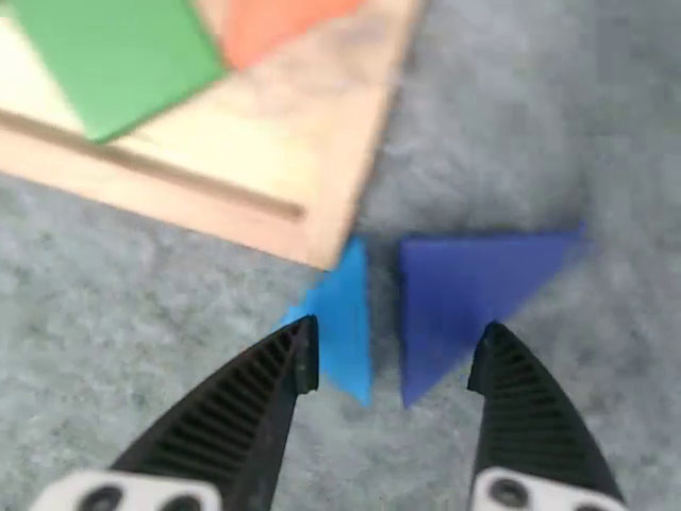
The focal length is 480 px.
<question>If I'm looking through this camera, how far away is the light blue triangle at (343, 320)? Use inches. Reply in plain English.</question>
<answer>Roughly 5.1 in from the viewpoint.</answer>
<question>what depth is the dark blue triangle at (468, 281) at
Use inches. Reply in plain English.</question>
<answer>Its depth is about 4.9 in.</answer>
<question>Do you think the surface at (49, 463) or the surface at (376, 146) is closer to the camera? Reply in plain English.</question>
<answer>The surface at (376, 146) is in front.</answer>
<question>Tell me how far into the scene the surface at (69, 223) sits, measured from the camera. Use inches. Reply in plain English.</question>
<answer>Its depth is about 4.9 in.</answer>
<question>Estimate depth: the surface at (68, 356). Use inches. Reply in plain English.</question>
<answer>Estimated at 5.3 in.</answer>
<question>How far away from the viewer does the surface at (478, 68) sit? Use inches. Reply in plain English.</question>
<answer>The surface at (478, 68) sits about 4.6 in away.</answer>
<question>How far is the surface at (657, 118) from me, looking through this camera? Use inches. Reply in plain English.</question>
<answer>Somewhere near 4.8 in.</answer>
